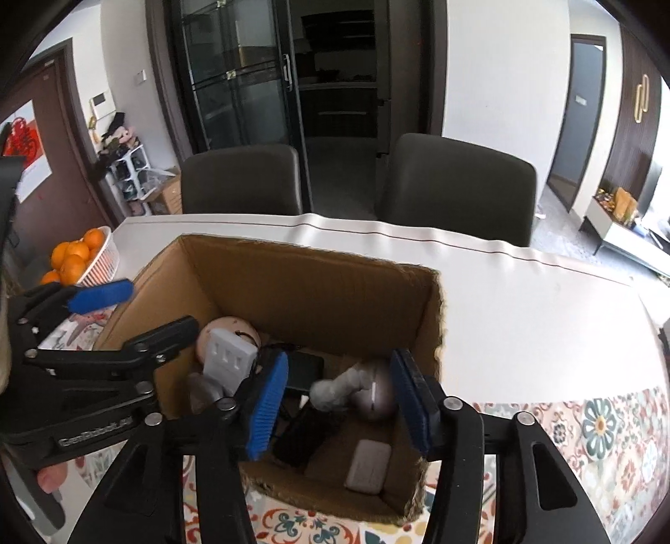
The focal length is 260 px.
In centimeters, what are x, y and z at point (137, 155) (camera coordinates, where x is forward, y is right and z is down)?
(120.1, -140.2, -92.4)

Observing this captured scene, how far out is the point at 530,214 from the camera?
0.477 m

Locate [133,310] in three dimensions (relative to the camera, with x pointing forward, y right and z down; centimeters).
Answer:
(16.9, -17.6, 1.9)

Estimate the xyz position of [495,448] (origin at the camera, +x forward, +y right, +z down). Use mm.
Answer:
(58, 49, 50)

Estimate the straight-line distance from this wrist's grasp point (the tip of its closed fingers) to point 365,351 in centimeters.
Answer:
13.1

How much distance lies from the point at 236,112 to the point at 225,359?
1.519 meters

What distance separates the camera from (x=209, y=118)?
1.185m

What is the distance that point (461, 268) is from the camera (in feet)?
1.216

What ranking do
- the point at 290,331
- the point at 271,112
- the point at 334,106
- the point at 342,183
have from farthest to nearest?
the point at 334,106, the point at 342,183, the point at 271,112, the point at 290,331

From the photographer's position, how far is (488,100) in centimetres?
76.0

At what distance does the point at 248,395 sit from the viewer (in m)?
0.081

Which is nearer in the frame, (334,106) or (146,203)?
(146,203)

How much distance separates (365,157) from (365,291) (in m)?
2.602

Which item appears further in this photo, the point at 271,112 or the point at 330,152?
the point at 330,152

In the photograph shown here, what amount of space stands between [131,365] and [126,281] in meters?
0.107

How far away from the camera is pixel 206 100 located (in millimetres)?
1089

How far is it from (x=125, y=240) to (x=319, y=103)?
288.0 cm

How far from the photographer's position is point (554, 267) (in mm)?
360

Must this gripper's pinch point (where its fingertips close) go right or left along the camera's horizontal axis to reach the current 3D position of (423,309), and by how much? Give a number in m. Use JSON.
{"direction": "right", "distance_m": 0.062}

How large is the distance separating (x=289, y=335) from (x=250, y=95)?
142.5 centimetres

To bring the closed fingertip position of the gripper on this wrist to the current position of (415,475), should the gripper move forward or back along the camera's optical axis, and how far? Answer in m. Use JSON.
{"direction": "back", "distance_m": 0.044}

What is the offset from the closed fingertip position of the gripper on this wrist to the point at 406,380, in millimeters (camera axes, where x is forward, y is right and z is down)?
(-39, 24, -2)

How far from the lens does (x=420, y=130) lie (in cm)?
113.4

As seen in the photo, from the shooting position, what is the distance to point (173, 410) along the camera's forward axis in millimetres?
217

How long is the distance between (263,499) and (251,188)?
560mm

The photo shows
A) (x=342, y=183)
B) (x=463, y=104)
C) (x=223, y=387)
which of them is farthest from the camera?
(x=342, y=183)

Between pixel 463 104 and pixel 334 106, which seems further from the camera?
pixel 334 106
